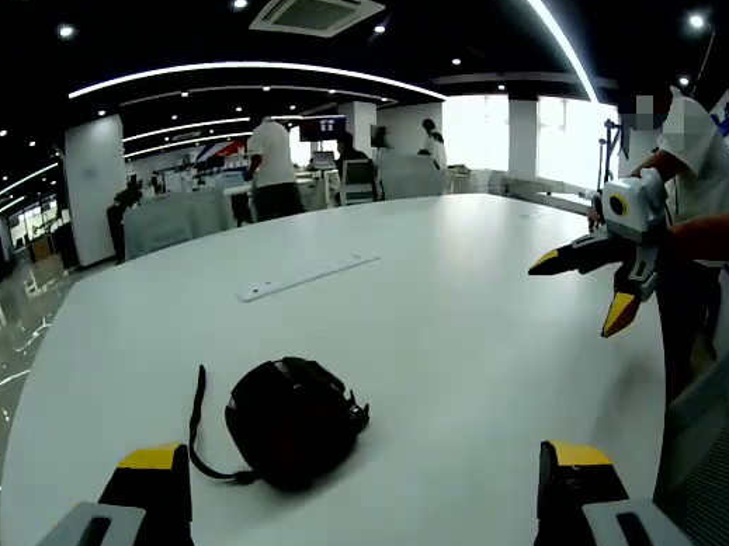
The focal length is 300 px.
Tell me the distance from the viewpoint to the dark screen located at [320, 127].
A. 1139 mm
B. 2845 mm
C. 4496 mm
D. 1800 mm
C
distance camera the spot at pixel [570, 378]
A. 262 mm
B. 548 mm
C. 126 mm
A
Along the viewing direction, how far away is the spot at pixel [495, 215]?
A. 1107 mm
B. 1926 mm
A
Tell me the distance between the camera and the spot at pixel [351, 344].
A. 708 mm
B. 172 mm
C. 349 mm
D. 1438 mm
C
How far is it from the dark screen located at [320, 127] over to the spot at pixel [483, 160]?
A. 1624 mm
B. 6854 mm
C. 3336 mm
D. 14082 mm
C
